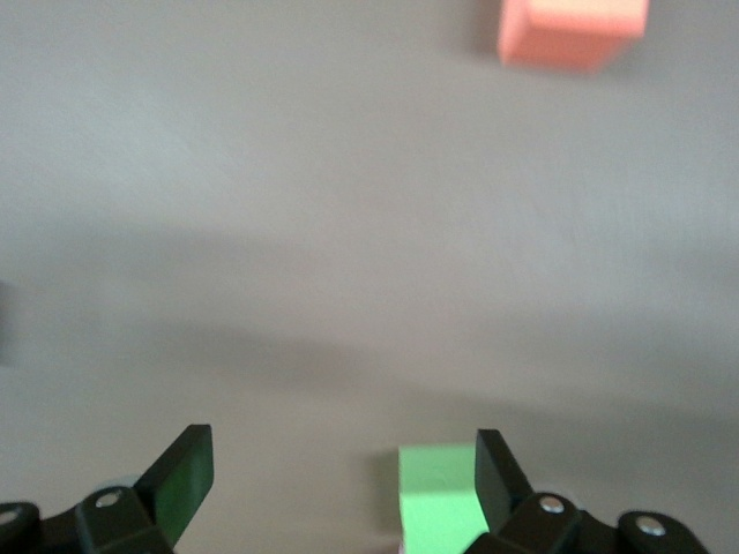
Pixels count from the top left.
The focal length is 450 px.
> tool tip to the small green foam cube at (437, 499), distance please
6.6 in.
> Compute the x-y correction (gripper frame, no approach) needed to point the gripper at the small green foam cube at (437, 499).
2.1 in right, 3.8 in down.
